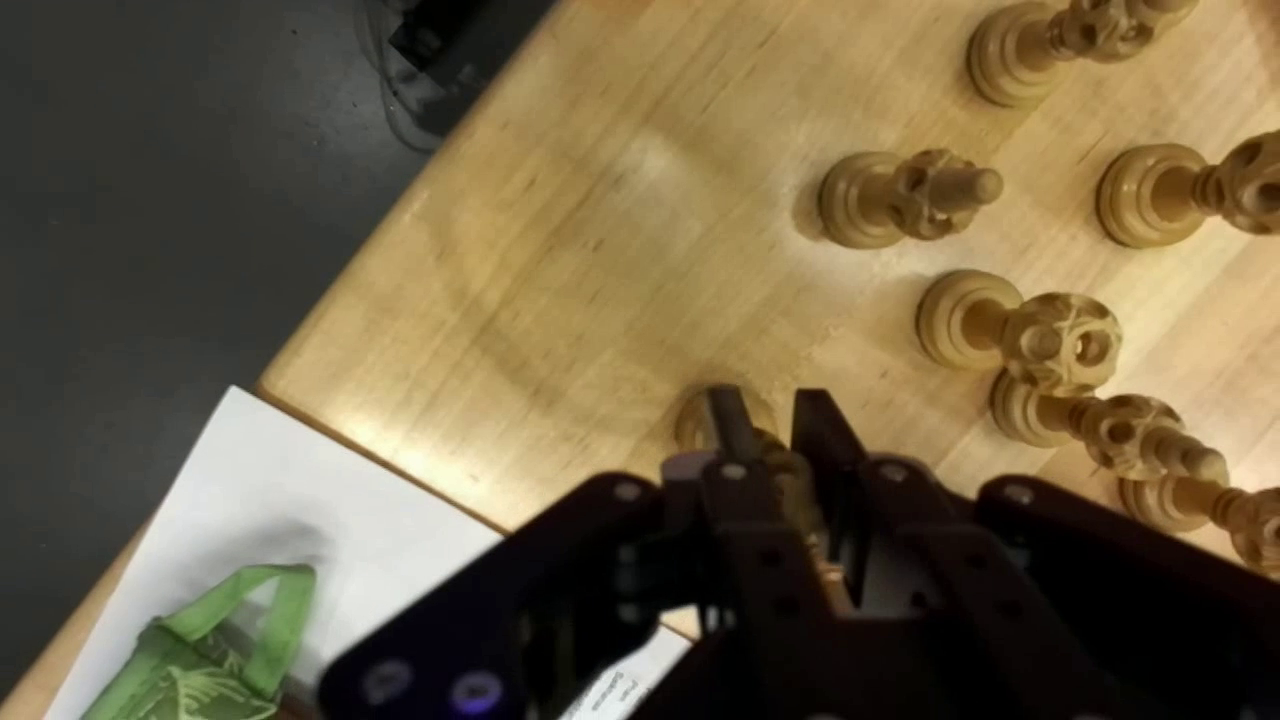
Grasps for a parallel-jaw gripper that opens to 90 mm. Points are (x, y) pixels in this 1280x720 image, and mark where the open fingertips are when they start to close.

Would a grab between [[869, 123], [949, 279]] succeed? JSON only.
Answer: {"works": true}

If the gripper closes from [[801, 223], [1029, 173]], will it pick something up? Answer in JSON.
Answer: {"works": true}

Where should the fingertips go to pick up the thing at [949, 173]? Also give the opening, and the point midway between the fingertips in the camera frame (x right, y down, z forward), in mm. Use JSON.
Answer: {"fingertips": [[823, 132], [1008, 266]], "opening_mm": 58, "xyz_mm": [68, -39, 180]}

